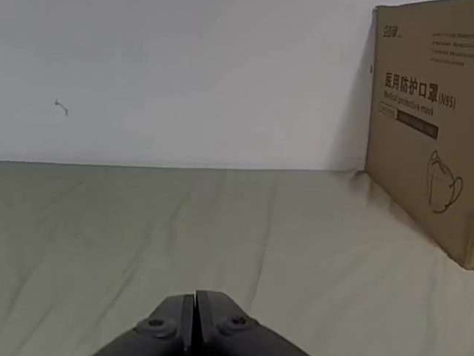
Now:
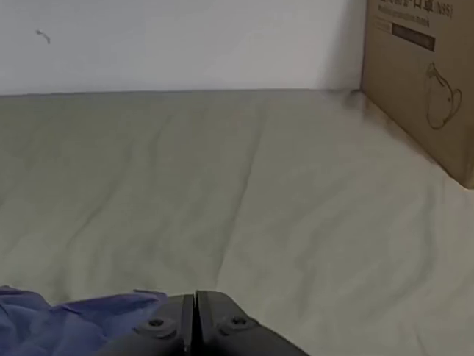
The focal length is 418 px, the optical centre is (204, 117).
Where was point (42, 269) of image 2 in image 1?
[71, 347]
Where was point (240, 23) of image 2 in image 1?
[252, 106]
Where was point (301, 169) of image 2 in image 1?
[311, 253]
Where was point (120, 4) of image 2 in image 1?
[138, 83]
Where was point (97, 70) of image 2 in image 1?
[111, 145]
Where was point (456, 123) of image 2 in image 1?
[457, 208]
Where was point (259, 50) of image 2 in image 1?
[268, 132]
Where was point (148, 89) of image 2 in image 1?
[160, 165]
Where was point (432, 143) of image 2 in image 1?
[434, 226]
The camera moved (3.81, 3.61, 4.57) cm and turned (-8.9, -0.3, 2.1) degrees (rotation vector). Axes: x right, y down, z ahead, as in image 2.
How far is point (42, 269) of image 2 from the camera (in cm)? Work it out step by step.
In image 1: (71, 347)
Lens distortion: too large to triangulate
Depth by eye ≈ 45.7 cm
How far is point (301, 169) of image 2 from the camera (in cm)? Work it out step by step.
In image 1: (311, 253)
Lens distortion: too large to triangulate
Depth by eye ≈ 69.5 cm
